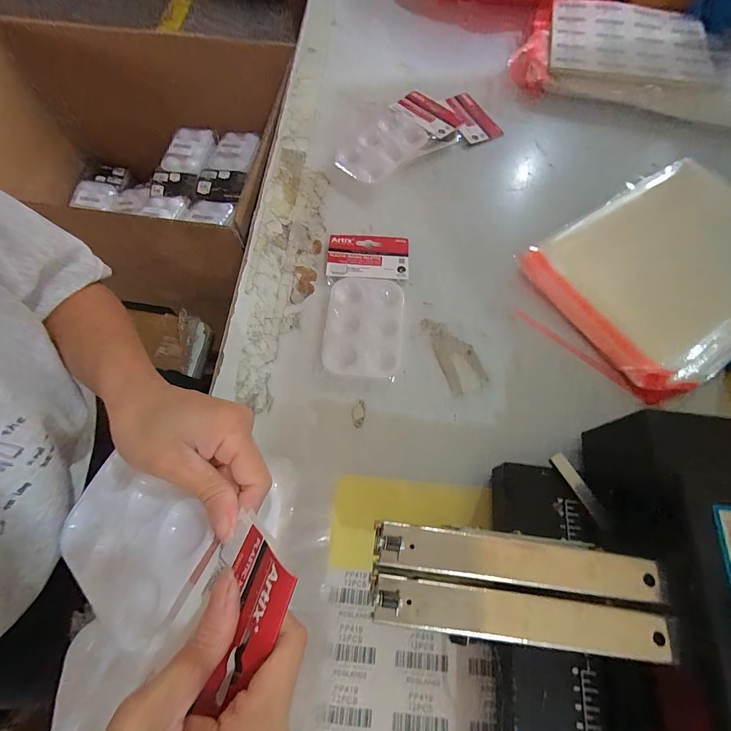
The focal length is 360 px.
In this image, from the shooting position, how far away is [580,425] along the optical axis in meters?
0.364

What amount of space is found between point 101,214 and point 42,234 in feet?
0.882

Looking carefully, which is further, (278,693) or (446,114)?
(446,114)

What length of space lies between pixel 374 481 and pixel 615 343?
298mm

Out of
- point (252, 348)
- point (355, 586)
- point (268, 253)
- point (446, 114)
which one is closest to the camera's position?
point (355, 586)

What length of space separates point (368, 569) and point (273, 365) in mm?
224

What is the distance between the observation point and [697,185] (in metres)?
0.481

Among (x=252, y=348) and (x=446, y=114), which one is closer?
(x=252, y=348)

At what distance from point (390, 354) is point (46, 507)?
31.5cm

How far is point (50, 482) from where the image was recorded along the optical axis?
0.258 metres

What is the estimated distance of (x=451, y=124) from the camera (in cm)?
51.4

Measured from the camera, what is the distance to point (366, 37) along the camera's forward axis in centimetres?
73.3

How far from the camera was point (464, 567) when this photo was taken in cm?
22.3

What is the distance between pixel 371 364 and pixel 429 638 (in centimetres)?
25.0

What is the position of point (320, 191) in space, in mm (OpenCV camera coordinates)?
(-62, -241, 495)

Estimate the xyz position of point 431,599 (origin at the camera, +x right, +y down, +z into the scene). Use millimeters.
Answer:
(40, 141, 215)

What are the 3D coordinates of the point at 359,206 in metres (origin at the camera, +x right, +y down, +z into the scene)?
(-0.008, -0.217, 0.486)

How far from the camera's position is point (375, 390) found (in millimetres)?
383

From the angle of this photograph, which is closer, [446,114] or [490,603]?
[490,603]

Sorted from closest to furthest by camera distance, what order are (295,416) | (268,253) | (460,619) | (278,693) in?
(278,693) → (460,619) → (295,416) → (268,253)

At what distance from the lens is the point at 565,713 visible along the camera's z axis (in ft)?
0.804

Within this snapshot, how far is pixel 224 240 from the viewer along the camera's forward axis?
1.622ft

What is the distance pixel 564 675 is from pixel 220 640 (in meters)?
0.245
